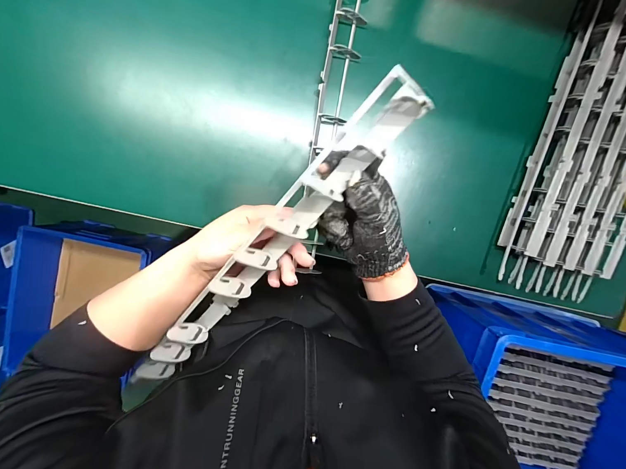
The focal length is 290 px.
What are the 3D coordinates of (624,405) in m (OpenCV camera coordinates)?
(0.741, 0.407, 0.681)

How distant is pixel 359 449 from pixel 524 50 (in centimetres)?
62.1

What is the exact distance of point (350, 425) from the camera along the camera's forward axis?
210 millimetres

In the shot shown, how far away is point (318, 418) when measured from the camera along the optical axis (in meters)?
0.21

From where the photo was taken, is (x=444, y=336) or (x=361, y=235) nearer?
(x=361, y=235)

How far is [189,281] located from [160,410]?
0.385 feet

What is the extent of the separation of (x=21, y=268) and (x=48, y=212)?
355 mm

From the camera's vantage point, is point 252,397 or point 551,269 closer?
point 252,397

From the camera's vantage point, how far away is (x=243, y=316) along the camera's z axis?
366 millimetres

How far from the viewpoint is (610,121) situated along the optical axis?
1.343 ft

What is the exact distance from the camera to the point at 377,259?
27.7 centimetres

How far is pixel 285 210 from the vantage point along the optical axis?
0.28 m

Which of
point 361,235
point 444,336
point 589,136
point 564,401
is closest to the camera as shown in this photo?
point 361,235

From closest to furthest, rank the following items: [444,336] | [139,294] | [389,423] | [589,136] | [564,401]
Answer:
1. [389,423]
2. [139,294]
3. [444,336]
4. [589,136]
5. [564,401]

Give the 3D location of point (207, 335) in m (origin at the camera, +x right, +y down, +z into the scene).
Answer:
(-0.123, 0.117, 0.333)

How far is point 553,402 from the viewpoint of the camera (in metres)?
0.72

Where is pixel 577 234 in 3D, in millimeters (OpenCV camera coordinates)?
(397, 0, 429)

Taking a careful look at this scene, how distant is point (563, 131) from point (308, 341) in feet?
1.58

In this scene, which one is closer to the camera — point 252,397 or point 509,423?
point 252,397

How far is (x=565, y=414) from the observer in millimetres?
729

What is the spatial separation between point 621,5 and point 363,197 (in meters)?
0.49

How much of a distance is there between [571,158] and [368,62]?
330 millimetres

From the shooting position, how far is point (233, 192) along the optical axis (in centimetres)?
44.0
